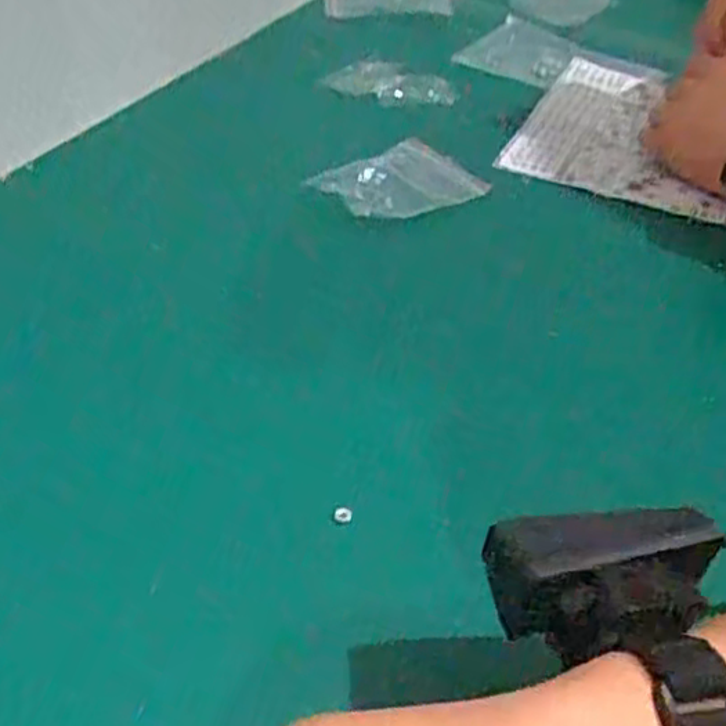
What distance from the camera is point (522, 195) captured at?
0.62 metres

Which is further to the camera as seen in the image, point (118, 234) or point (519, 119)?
point (519, 119)

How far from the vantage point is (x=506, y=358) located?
600 millimetres

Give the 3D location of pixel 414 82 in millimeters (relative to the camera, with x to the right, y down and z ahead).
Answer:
(43, -235, 735)

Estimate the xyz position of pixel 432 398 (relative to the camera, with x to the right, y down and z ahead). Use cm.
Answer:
(5.0, 2.6, 63.9)

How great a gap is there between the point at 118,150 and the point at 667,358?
0.39 meters

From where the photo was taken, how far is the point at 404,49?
86.8 cm

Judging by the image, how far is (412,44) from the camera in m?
0.86

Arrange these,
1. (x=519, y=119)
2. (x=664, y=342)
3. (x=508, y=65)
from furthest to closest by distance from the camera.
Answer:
(x=508, y=65)
(x=519, y=119)
(x=664, y=342)

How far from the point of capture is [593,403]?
613mm

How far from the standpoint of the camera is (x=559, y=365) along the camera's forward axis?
1.965ft

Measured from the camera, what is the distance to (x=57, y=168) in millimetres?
584

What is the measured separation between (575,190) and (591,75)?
0.20 meters

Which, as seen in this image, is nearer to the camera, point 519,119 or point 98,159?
point 98,159

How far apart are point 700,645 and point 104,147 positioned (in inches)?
18.83

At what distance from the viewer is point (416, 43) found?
856mm

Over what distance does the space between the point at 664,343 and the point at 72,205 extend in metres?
0.41

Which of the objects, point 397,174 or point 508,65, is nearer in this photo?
point 397,174

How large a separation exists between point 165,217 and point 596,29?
1.868 feet

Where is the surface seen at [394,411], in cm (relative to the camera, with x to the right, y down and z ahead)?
(2.4, 3.6, 65.1)

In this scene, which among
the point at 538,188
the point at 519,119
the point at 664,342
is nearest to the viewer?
the point at 664,342

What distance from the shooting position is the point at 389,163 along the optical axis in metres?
0.60

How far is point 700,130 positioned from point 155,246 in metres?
0.41
